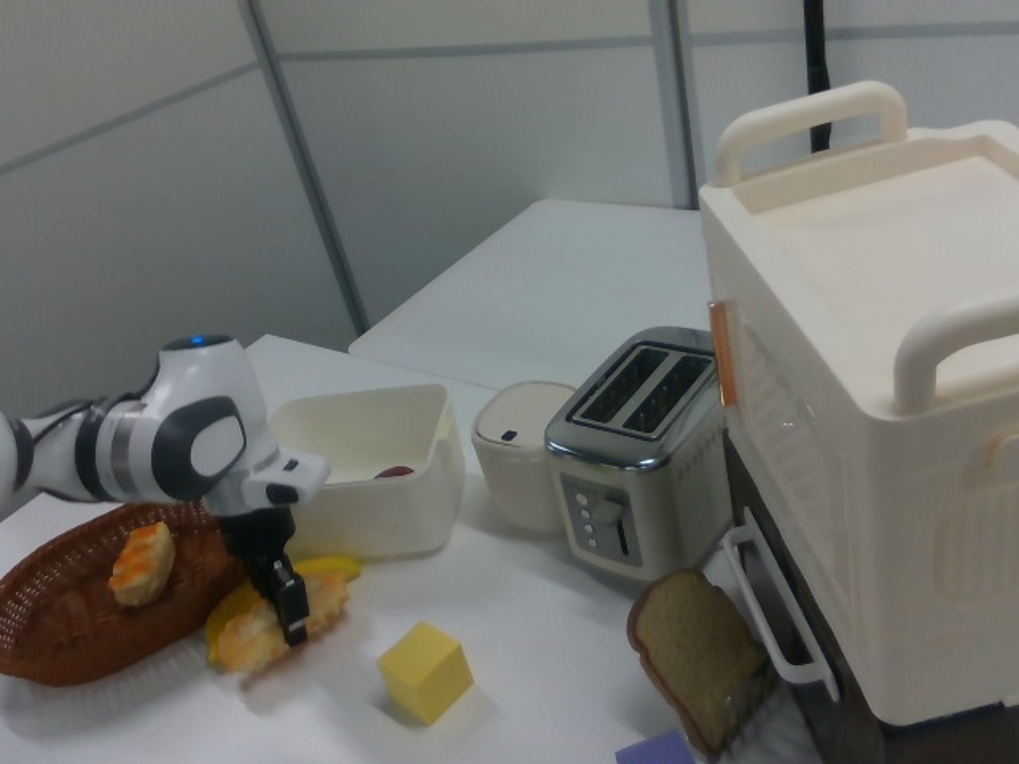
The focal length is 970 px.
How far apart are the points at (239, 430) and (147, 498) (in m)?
0.10
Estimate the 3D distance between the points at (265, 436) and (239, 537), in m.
0.11
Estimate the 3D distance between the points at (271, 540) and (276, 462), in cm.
8.4
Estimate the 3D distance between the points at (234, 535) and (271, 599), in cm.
8.7
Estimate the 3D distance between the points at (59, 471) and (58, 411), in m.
0.06
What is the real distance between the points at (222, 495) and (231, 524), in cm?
3.8
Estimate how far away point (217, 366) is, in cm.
92.5
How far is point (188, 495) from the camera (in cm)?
88.1
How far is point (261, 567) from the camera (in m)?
1.03
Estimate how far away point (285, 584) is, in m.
1.00
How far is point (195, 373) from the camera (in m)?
0.91
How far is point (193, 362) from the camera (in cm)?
91.3
